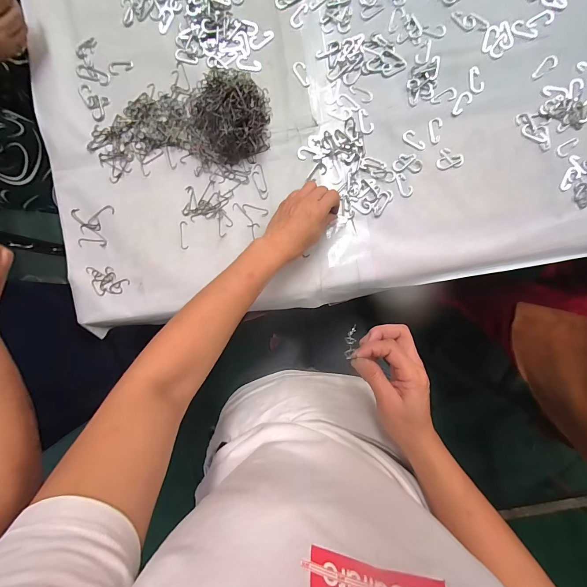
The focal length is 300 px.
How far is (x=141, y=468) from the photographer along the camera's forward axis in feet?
0.677

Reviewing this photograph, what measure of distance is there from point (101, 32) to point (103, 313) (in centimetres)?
43.6

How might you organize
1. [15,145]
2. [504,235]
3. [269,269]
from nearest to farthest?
1. [269,269]
2. [504,235]
3. [15,145]

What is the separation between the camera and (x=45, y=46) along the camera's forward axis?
46.9cm

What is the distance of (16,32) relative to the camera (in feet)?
1.386

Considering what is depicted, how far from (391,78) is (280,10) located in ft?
0.642

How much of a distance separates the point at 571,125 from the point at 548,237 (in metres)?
0.162

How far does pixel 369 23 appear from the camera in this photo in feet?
1.455

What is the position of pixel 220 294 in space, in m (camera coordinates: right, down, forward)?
(-0.080, 0.001, 0.328)

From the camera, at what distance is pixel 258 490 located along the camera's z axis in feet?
0.683

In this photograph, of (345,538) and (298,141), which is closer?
(345,538)

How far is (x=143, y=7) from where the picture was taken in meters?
0.461

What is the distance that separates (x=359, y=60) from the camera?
1.457 feet

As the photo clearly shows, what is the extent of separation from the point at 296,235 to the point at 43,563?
33.1 centimetres

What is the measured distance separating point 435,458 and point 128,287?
1.538 ft

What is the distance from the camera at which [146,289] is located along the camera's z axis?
466mm

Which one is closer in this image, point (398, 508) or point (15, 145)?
point (398, 508)

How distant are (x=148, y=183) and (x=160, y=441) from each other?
0.388 m

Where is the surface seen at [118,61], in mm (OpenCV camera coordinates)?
(-270, -360, 465)

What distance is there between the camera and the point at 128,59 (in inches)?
18.26

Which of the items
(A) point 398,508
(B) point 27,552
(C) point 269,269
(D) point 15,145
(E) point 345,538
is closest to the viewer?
(B) point 27,552

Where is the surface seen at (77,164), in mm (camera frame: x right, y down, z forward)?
(-339, -203, 471)

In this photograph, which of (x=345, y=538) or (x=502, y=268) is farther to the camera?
(x=502, y=268)
